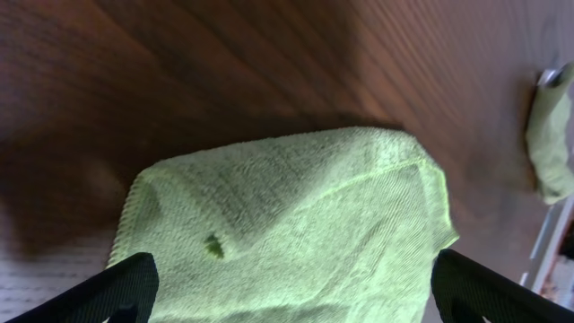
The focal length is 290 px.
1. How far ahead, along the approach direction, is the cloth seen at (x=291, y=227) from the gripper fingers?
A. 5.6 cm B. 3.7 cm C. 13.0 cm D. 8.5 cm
A. 5.6 cm
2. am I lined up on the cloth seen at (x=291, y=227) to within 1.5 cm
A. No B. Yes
A. No
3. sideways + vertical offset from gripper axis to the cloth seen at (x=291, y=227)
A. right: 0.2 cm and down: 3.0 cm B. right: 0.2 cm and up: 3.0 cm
A. right: 0.2 cm and down: 3.0 cm
